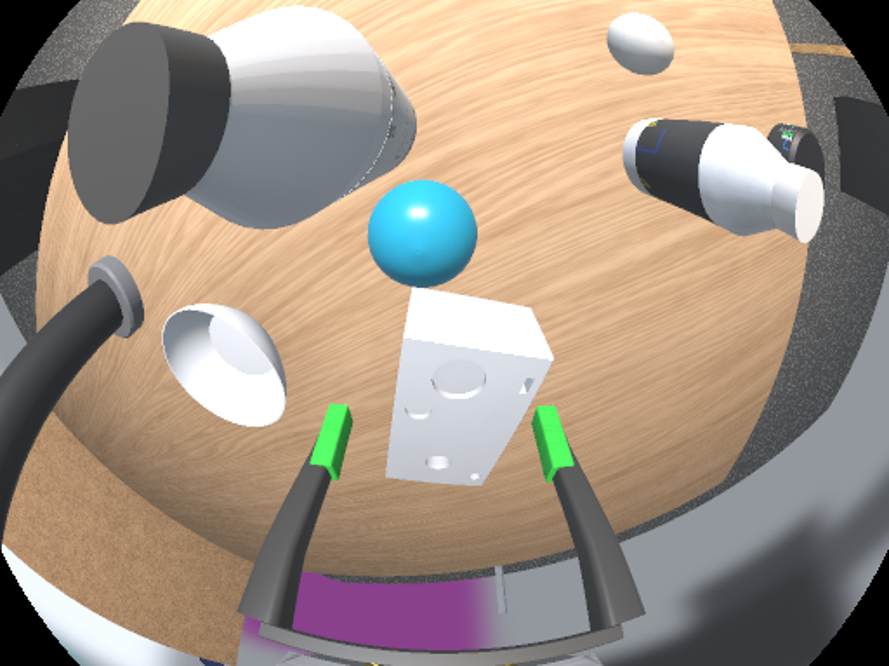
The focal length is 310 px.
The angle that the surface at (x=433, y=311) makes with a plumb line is 0 deg.
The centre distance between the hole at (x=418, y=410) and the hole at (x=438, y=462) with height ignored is 6 centimeters.
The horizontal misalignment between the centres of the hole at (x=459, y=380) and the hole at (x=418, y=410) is 4 centimeters.
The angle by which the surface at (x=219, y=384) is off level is 55 deg.
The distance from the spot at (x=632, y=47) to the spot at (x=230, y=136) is 18 centimeters.
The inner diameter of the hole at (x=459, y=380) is 3 centimeters.
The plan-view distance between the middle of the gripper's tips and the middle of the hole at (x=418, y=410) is 4 centimeters.
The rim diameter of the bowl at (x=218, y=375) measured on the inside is 12 centimeters.
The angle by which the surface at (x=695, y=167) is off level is 90 deg.
